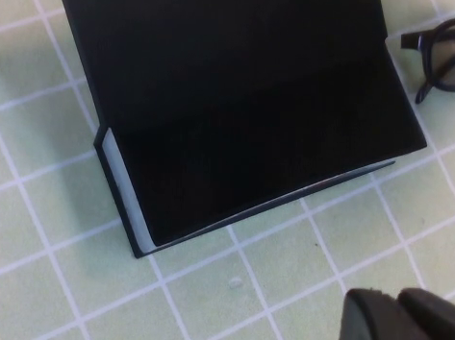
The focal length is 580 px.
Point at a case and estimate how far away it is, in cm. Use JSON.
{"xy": [239, 97], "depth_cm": 29.2}
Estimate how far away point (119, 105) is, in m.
0.28
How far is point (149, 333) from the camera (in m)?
0.31
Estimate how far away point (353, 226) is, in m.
0.34
